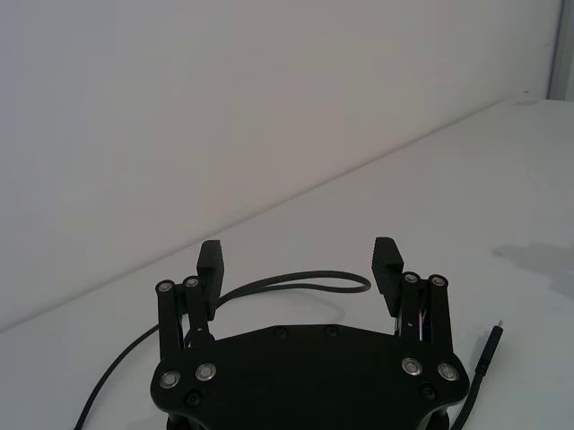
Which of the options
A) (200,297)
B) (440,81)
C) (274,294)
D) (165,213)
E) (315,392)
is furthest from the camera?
(440,81)

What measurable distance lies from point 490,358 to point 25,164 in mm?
431

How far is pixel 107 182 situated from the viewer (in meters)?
0.38

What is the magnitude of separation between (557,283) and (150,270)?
423 mm

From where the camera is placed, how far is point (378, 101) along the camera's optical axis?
0.57 m

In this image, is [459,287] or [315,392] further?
[459,287]

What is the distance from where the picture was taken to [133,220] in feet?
1.36

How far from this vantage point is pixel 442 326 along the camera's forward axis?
12.9 cm

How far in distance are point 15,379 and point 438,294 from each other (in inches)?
15.19

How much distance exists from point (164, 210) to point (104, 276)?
0.11 m

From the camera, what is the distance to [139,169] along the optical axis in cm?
39.9

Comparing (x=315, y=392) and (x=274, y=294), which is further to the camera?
(x=274, y=294)

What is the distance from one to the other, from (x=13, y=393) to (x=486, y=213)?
49.9cm

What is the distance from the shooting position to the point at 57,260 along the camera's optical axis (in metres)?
0.38

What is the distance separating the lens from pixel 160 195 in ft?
1.39

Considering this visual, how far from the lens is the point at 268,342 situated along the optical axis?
0.11 m

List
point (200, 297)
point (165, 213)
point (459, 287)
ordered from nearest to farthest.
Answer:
point (200, 297) → point (459, 287) → point (165, 213)

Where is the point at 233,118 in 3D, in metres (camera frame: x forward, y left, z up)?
(0.443, 0.066, 0.123)

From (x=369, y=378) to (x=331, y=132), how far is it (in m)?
0.48

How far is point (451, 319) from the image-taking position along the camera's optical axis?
0.945ft

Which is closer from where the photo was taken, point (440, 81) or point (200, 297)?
point (200, 297)

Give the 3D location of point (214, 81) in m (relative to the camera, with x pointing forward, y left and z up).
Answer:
(0.413, 0.084, 0.159)

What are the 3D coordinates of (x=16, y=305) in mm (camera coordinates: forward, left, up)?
(378, 292, -97)
